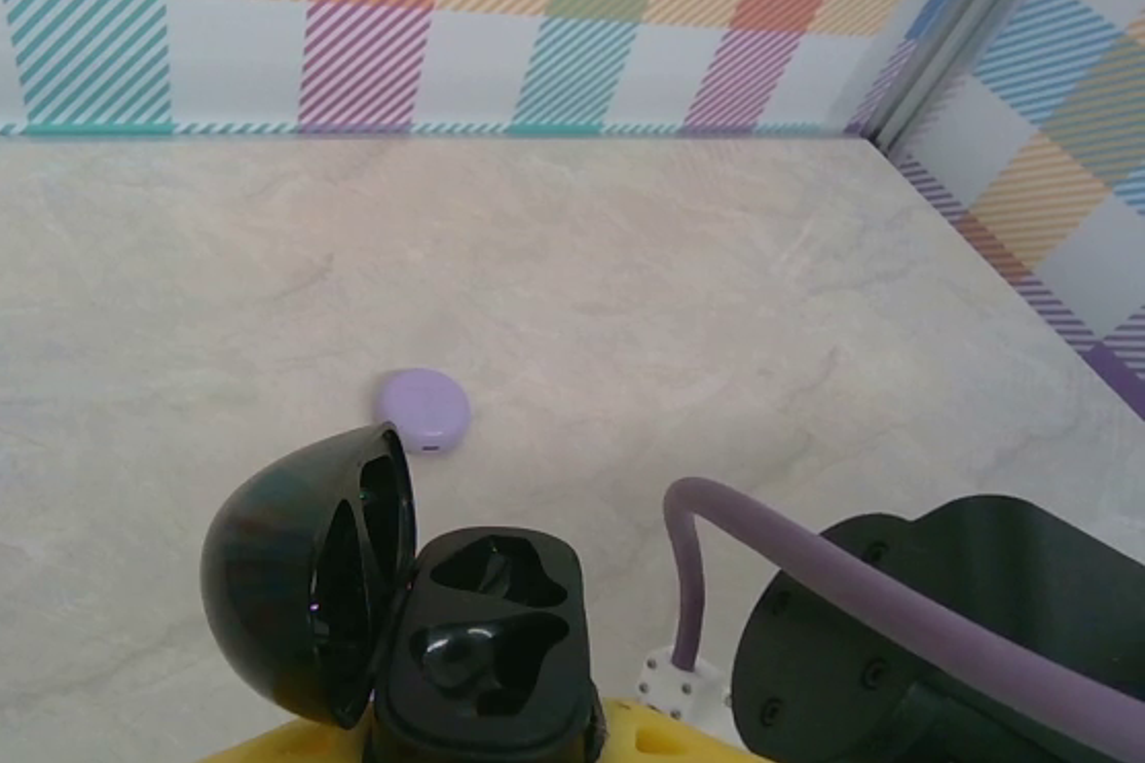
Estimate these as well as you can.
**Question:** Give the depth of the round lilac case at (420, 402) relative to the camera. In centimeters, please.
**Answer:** 41.9

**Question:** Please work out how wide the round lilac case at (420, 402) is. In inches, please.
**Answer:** 1.9

